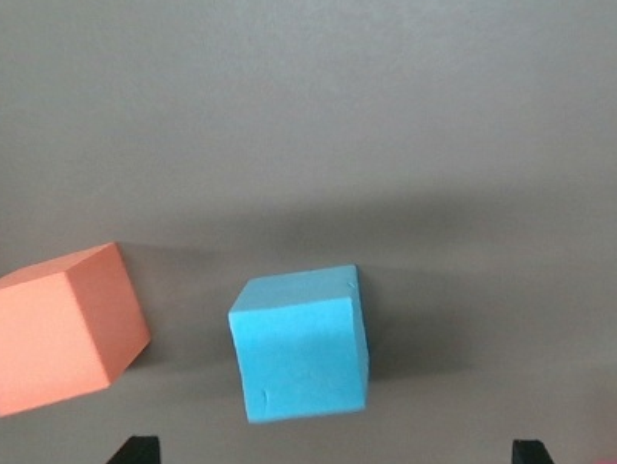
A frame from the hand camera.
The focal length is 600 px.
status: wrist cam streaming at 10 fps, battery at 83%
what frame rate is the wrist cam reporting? The wrist cam is reporting 10 fps.
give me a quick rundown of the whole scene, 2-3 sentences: Two plain blocks, one orange and one blue, sit on a smooth grey surface and cast soft shadows. The orange block is cut off by the left edge of the frame. Two dark gripper tips show at the bottom, and there's a sliver of something pink in the bottom right corner.
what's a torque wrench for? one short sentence It tightens a fastener to a specific torque.
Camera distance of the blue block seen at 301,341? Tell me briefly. About 29.0 centimeters from the camera.
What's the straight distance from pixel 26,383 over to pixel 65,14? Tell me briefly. Estimated: 19.0 centimeters.
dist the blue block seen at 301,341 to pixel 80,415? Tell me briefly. About 17.2 centimeters apart.
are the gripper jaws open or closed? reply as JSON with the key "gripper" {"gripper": "open"}
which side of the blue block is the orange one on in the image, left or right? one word Left
